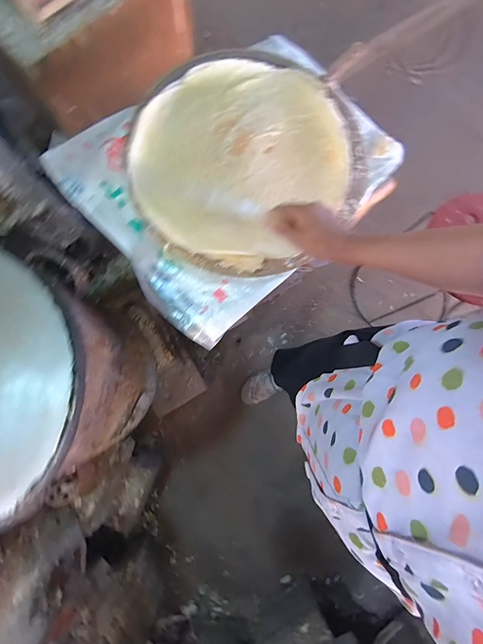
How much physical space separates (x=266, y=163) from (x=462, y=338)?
1.493 feet

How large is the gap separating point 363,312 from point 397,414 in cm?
106.3

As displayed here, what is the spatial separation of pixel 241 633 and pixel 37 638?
0.70m

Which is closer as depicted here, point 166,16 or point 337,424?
point 337,424

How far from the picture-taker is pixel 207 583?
1091 millimetres

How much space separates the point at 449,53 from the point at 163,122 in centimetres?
153.2

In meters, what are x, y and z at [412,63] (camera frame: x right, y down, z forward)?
(0.718, -1.086, 1.393)

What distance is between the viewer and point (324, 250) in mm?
459

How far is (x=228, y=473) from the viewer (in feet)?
3.96

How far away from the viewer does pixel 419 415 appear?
0.24 metres

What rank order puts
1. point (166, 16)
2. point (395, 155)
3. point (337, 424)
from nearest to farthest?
point (337, 424) < point (395, 155) < point (166, 16)

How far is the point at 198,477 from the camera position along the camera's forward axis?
118.6cm

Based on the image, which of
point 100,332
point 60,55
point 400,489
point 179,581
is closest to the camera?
point 400,489

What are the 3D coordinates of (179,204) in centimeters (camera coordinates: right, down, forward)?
(-10.7, -20.1, 56.8)

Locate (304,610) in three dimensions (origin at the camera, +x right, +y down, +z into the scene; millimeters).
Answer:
(180, 817, 940)

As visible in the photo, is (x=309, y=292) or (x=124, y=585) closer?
(x=124, y=585)

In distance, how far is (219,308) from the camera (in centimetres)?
57.4

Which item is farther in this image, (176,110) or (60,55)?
(60,55)

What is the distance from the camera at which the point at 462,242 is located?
1.165 feet

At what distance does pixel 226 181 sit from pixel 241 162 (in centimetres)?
4.3

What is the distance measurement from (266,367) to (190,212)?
733 mm

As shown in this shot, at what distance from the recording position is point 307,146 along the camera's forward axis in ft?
1.91

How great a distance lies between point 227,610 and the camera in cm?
106.7
